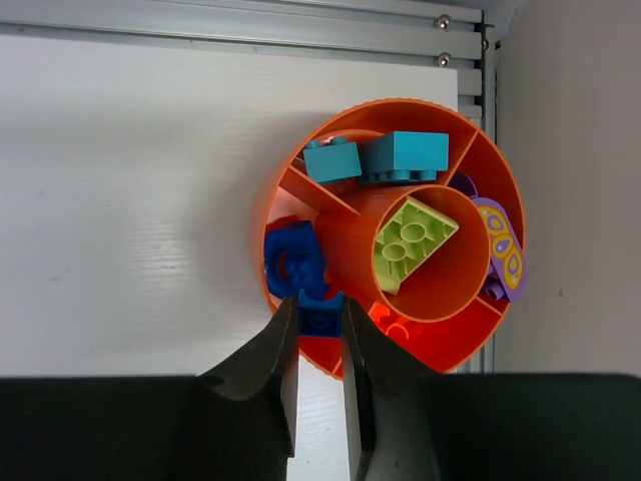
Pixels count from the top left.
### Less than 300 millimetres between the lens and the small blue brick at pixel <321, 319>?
yes

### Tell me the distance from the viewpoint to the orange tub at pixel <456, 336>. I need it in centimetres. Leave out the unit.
22.6

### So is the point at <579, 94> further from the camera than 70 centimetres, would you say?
no

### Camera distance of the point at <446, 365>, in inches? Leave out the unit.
8.5

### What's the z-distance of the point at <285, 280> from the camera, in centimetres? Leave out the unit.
22.9

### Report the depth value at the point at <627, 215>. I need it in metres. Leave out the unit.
0.254

